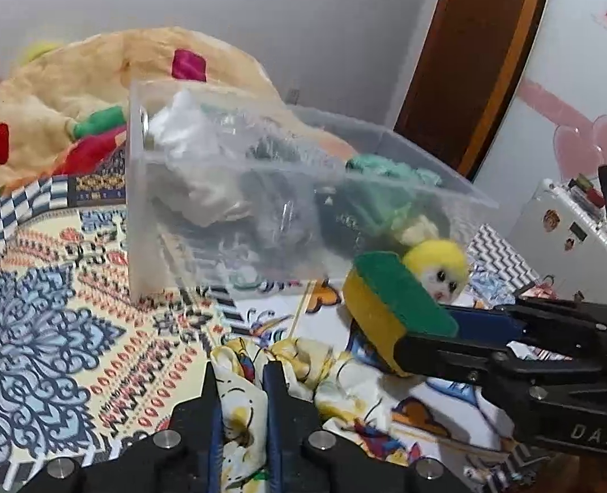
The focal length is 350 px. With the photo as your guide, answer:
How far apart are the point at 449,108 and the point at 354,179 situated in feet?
7.027

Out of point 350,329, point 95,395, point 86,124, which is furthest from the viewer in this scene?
point 86,124

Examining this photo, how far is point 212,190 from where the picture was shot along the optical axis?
0.140 meters

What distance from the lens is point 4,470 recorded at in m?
0.068

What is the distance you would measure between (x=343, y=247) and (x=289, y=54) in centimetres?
179.0

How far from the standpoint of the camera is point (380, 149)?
0.361 metres

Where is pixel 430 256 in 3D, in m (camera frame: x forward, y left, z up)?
(0.207, -0.079, -0.005)

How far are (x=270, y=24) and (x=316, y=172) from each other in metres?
1.719

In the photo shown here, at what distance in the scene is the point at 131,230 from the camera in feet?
0.437

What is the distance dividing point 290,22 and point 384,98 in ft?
3.069

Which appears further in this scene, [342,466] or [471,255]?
[471,255]

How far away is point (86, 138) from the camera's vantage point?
1.375 feet

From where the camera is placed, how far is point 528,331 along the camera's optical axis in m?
0.159

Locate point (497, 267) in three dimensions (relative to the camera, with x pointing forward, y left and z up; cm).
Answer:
(34.4, -21.7, -1.7)

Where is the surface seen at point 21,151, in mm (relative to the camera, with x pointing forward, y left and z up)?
(439, 471, 183)

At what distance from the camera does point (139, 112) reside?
166 mm

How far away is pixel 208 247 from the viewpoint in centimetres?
16.0

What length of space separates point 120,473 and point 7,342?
0.108 meters

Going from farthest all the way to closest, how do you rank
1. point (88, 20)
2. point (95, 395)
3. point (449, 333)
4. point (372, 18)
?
point (372, 18) → point (88, 20) → point (449, 333) → point (95, 395)

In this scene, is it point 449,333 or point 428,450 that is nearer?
point 428,450

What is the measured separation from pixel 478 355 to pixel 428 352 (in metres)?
0.022

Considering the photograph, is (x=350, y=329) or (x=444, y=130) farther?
(x=444, y=130)

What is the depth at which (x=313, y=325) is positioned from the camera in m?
0.183
